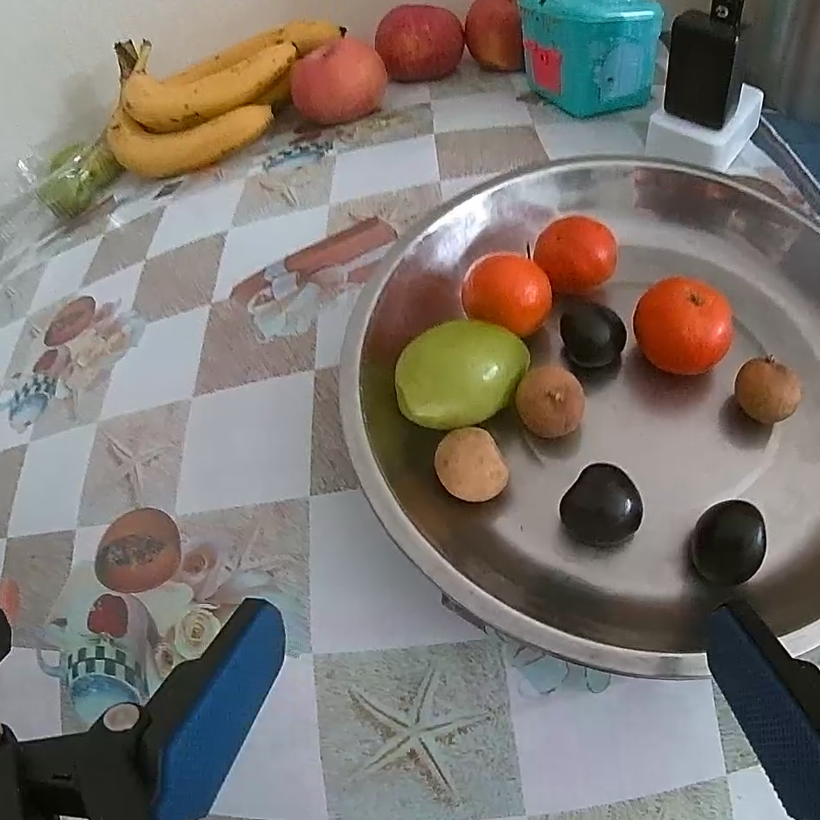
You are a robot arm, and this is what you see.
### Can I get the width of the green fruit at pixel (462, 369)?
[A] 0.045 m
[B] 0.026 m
[A] 0.045 m

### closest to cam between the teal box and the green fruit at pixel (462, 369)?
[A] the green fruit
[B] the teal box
[A] the green fruit

